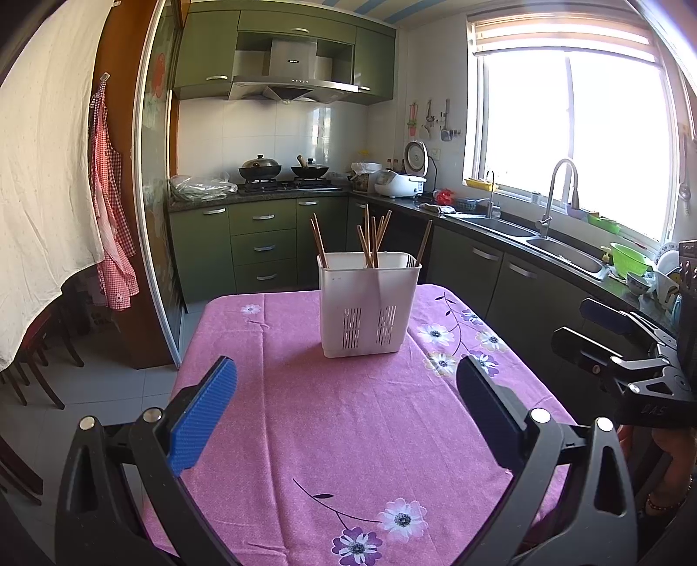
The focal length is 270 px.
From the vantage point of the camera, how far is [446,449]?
0.267m

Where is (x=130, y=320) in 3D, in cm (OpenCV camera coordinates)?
(-107.3, 17.3, 100.8)

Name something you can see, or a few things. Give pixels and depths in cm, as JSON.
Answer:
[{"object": "pink flowered cloth", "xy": [348, 427], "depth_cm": 30.2}, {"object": "white plastic utensil holder", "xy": [368, 304], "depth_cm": 38.0}]

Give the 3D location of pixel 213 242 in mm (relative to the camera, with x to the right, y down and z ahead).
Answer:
(-870, -281, 1598)

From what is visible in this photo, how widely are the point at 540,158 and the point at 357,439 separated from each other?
1715 millimetres

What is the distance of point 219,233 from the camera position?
1.592 metres

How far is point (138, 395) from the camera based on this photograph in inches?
38.83

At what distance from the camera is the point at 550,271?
713mm

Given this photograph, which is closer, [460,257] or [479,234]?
[479,234]

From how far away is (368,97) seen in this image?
72.73 inches

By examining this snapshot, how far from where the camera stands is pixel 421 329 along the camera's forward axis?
1.647 ft

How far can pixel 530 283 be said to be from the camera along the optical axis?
0.795 m

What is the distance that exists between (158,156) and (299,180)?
110.1 cm

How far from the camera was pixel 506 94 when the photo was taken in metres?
1.181

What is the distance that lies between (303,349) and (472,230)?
34.93 inches

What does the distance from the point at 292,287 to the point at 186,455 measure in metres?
2.011

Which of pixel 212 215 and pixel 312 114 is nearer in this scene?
pixel 212 215

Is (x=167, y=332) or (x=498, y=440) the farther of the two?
(x=167, y=332)
